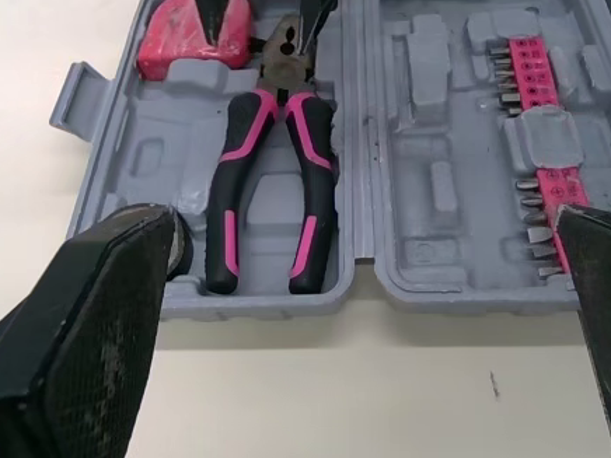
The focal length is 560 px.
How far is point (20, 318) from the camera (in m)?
0.062
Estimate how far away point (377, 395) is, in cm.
19.1
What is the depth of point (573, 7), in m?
0.280
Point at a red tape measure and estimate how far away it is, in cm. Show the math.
Position in the image: (173, 35)
Edge pixels: (145, 35), (251, 35)
Size in the image = 251 - 145 = 106 px
Physical size ≈ 5.7 cm
Depth = focal length · physical size / size in the image = 560 · 5.7 / 106 = 30.1 cm
